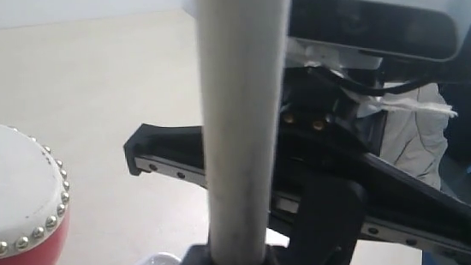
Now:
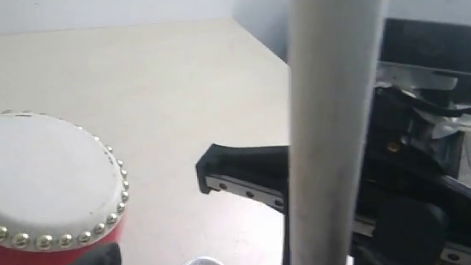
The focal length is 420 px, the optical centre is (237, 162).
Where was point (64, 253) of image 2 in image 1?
[0, 261]
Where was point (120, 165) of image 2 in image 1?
[59, 166]
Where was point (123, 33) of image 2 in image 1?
[64, 28]
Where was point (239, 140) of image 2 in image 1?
hidden
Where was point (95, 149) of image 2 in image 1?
[31, 150]
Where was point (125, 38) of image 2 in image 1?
[66, 33]
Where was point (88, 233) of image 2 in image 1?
[26, 238]
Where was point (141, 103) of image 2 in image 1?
[87, 100]
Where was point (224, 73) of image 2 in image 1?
[174, 65]
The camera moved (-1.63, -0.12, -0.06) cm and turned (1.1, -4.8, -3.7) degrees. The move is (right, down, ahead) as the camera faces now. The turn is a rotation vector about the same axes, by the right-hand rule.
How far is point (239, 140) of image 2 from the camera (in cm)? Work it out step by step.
In image 1: hidden, so can't triangulate
Depth by eye ≈ 66.8 cm
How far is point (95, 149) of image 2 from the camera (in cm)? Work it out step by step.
In image 1: (31, 150)
Lens distortion: small
Without the rotation = (31, 150) rotated by (-1.1, 4.8, 3.7) degrees = (74, 147)
Parallax in x = 74 - 95 = -21 px
Pixels from centre = 74 - 237 = -163 px
Depth = (focal length * move right - pixels from centre * move ahead) / parallax = (420 * (-1.63) - (-163) * (-0.06)) / (-21) = (-684.6 - 9.78) / (-21) = -694.38 / (-21) = 33.1 cm
